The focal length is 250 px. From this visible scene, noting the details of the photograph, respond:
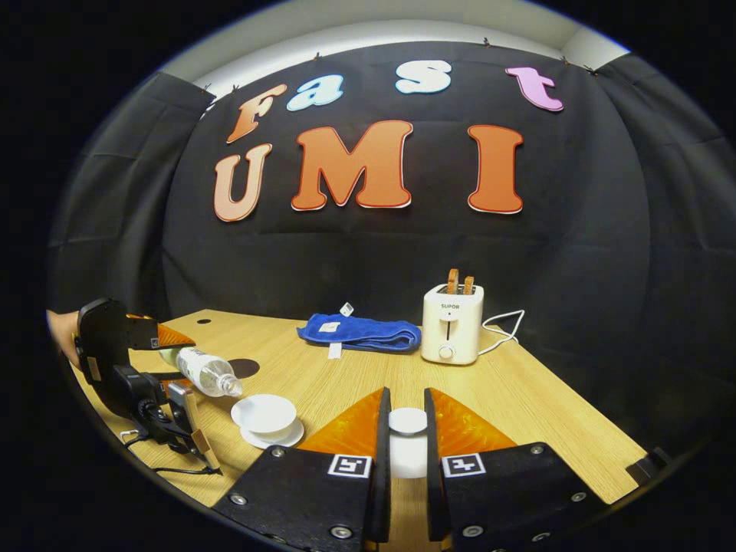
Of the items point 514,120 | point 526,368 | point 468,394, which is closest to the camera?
point 468,394

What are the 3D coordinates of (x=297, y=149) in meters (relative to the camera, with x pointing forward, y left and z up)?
(0.691, 0.250, 0.475)

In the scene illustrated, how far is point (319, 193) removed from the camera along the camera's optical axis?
27.50 inches

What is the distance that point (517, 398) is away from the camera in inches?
11.51

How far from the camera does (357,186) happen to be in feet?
2.19

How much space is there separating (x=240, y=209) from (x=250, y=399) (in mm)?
757

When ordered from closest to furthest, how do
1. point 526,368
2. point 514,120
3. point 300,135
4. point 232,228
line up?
point 526,368 < point 514,120 < point 300,135 < point 232,228

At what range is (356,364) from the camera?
50.3cm

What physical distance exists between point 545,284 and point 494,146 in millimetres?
472

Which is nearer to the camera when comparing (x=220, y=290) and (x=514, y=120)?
(x=514, y=120)

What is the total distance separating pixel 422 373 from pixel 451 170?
0.58 m

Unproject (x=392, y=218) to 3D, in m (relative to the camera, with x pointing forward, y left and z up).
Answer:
(0.660, -0.064, 0.180)

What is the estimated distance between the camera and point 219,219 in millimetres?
810

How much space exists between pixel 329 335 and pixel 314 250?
297 mm

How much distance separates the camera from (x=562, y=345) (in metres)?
0.53

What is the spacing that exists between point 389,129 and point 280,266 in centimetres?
60.0

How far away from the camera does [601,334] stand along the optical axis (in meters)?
0.44

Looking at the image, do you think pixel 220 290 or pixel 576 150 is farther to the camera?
pixel 220 290

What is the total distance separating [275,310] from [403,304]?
45.6 centimetres

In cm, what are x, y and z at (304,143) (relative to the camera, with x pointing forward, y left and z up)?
(68.2, 22.6, 49.2)

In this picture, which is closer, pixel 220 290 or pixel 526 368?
pixel 526 368

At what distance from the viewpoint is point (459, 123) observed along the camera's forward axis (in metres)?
0.54

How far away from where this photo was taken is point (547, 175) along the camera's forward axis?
48.8 cm
